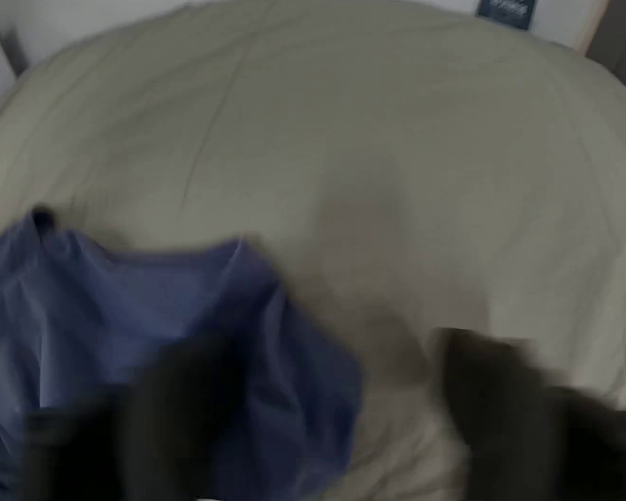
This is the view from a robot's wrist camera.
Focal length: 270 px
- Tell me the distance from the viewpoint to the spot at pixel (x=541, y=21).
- 0.367 m
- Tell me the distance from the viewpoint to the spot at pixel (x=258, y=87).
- 0.194 m
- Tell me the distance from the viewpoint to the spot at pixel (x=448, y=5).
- 0.436 m
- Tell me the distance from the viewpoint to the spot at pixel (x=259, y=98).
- 0.186 m
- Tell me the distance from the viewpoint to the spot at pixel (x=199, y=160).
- 0.159 m
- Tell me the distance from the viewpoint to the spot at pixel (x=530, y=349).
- 0.101 m
